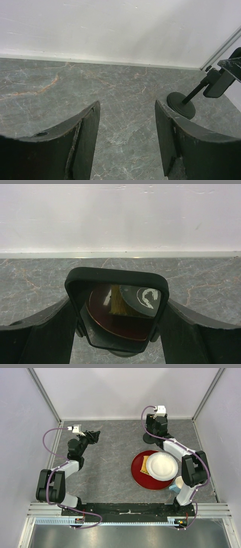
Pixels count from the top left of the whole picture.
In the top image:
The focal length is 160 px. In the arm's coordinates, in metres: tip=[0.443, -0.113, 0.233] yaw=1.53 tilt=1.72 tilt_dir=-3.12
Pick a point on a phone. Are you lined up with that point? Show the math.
Phone: pixel (237, 67)
Spot straight below the gripper: (83, 178)
Gap right in the image ≈ 0.260 m
Gap up in the image ≈ 0.189 m
Image right, in the arm's axes = (cos(yaw), sin(yaw)) = (cos(1.53), sin(1.53)) = (0.041, 0.999)
Image up, in the arm's axes = (-sin(yaw), cos(yaw)) = (-0.999, 0.041)
Move = gap right * image right + gap up * image up = 0.260 * (0.041, 0.999) + 0.189 * (-0.999, 0.041) = (-0.178, 0.267) m
Goal = tip + move = (0.443, -0.113) + (-0.178, 0.267) = (0.265, 0.154) m
Length of the move = sqrt((-0.178)^2 + 0.267^2) = 0.321 m
Lined up (within 0.02 m)? 0.321 >= 0.02, so no
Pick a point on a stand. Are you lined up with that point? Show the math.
Stand: pixel (181, 104)
Spot straight below the gripper: (83, 178)
Gap right in the image ≈ 0.276 m
Gap up in the image ≈ 0.256 m
Image right, in the arm's axes = (cos(yaw), sin(yaw)) = (cos(1.53), sin(1.53)) = (0.041, 0.999)
Image up, in the arm's axes = (-sin(yaw), cos(yaw)) = (-0.999, 0.041)
Move = gap right * image right + gap up * image up = 0.276 * (0.041, 0.999) + 0.256 * (-0.999, 0.041) = (-0.244, 0.286) m
Goal = tip + move = (0.443, -0.113) + (-0.244, 0.286) = (0.199, 0.173) m
Length of the move = sqrt((-0.244)^2 + 0.286^2) = 0.376 m
Lined up (within 0.02 m)? 0.376 >= 0.02, so no
